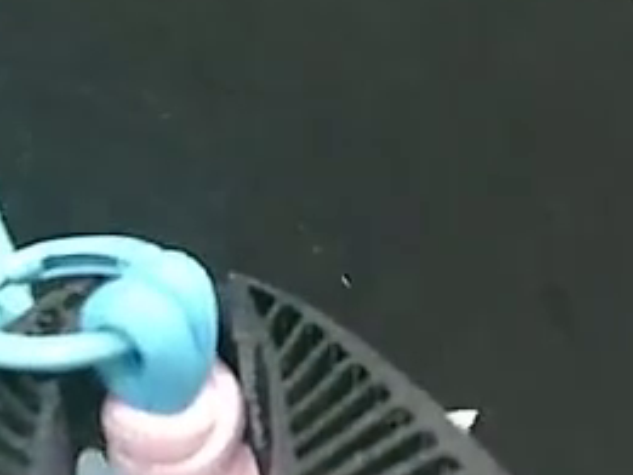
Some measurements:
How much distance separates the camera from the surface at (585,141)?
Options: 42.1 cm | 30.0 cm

42.1 cm

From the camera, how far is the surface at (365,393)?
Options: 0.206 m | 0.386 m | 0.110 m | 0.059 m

0.110 m

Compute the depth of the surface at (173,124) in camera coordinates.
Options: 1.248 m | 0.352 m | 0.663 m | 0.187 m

0.352 m

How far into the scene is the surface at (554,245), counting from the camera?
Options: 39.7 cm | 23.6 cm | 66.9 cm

39.7 cm

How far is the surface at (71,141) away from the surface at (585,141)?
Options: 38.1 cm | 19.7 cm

19.7 cm

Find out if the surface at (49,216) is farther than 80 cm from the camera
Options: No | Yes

No

